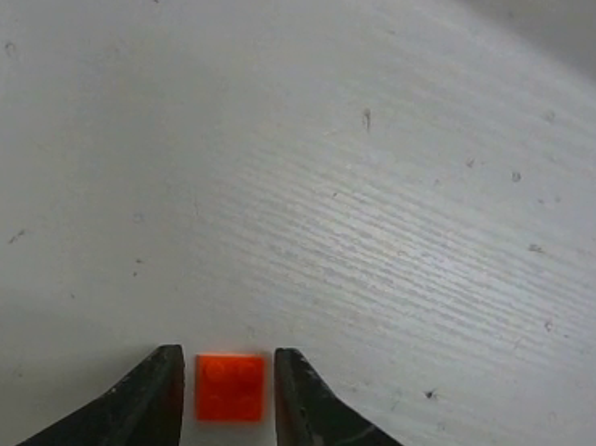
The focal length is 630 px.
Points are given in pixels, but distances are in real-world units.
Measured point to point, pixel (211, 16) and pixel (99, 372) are 0.093 meters apart.
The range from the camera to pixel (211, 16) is 0.164 meters.
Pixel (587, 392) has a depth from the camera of 0.171 meters.
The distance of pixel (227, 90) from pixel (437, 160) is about 0.057 meters.
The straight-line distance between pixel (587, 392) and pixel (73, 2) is 0.167 meters.
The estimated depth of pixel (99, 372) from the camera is 0.147 meters.
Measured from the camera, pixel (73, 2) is 0.158 meters away.
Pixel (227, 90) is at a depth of 0.162 meters.
